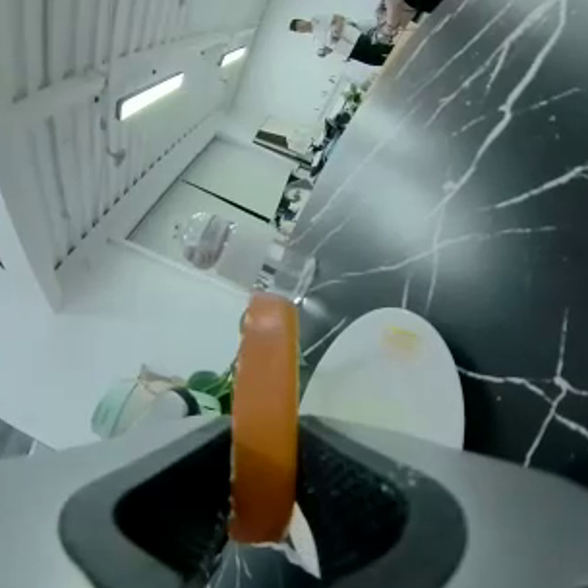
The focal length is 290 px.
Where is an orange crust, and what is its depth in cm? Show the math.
Position in the image: (267, 411)
Edge pixels: (230, 417), (298, 418)
Size in the image = √((298 - 230)² + (418 - 417)²) = 68 px
Physical size ≈ 2.3 cm
Depth = focal length × physical size / size in the image = 290 × 2.3 / 68 = 9.8 cm
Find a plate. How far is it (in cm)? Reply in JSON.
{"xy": [387, 382], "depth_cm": 14.9}
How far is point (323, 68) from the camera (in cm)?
461.8
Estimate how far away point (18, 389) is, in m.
2.21
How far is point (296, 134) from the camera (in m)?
5.41
